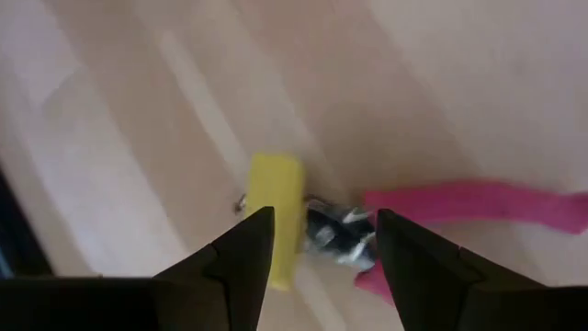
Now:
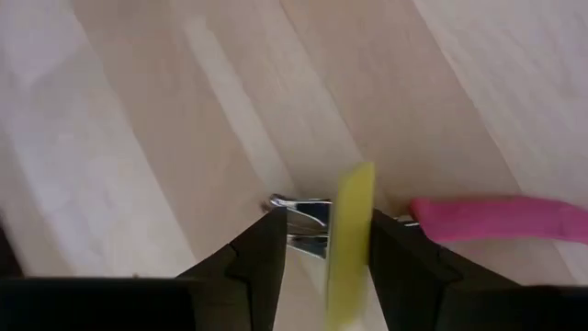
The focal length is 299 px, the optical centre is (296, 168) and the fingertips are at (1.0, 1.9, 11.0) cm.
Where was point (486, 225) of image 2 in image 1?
[438, 211]
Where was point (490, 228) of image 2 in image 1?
[442, 214]
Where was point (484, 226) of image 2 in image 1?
[436, 212]
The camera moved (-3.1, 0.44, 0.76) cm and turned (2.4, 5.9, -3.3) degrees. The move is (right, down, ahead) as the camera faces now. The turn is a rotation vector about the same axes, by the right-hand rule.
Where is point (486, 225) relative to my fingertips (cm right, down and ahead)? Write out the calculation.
In image 1: (438, 211)
Lens distortion: small
With the camera's turn undone = (438, 211) rotated by (-2.4, -5.9, 3.3) degrees = (400, 229)
Parallax in x = 400 − 486 = -86 px
Pixels from centre = 400 − 296 = 104 px
Depth = (focal length × move right − pixels from centre × move ahead) / parallax = (299 × (-3.1) − 104 × 0.76) / (-86) = (-926.9 − 79.04) / (-86) = -1005.94 / (-86) = 11.7 cm
Right of the camera = (x − centre x) × depth / focal length = (486 − 296) × 11.7 / 299 = 7.4 cm
Down from the camera = (y − centre y) × depth / focal length = (225 − 168) × 11.7 / 299 = 2.2 cm
From the fingertips = (right, down, depth) − fingertips = (7.4, 2.2, 11.7) − (1.0, 1.9, 11.0) = (6.4, 0.3, 0.7) cm
Is that point where the fingertips would close? no
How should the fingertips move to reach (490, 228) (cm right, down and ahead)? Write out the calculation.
In image 1: (442, 214)
Lens distortion: small
With the camera's turn undone = (442, 214) rotated by (-2.4, -5.9, 3.3) degrees = (403, 232)
Parallax in x = 403 − 490 = -87 px
Pixels from centre = 403 − 296 = 107 px
Depth = (focal length × move right − pixels from centre × move ahead) / parallax = (299 × (-3.1) − 107 × 0.76) / (-87) = (-926.9 − 81.32) / (-87) = -1008.22 / (-87) = 11.6 cm
Right of the camera = (x − centre x) × depth / focal length = (490 − 296) × 11.6 / 299 = 7.5 cm
Down from the camera = (y − centre y) × depth / focal length = (228 − 168) × 11.6 / 299 = 2.3 cm
From the fingertips = (right, down, depth) − fingertips = (7.5, 2.3, 11.6) − (1.0, 1.9, 11.0) = (6.5, 0.4, 0.6) cm
Is that point where the fingertips would close? no
